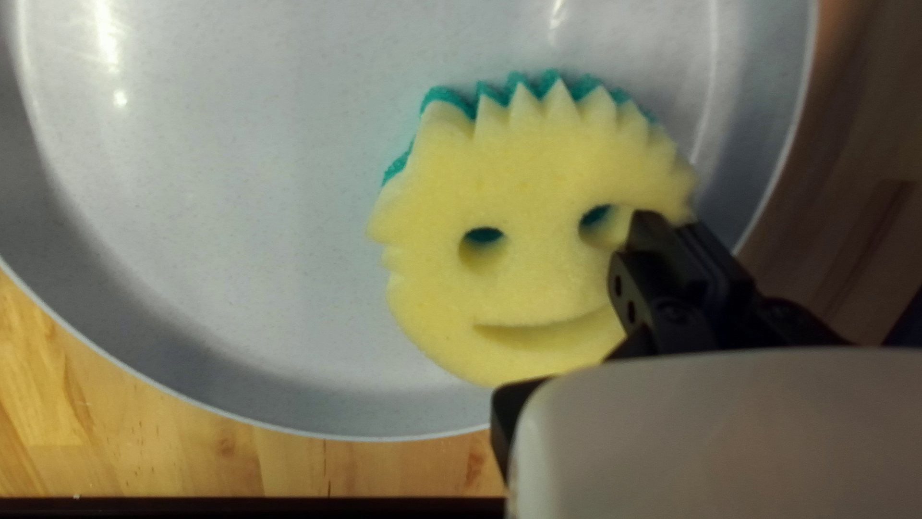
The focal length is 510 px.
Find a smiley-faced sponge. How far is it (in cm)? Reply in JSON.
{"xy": [524, 279], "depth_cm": 15.8}
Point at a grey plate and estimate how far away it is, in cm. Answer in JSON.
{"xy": [239, 191], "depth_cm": 17.6}
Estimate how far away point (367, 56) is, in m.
0.155
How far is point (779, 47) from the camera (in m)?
0.147
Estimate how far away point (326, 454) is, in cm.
25.9
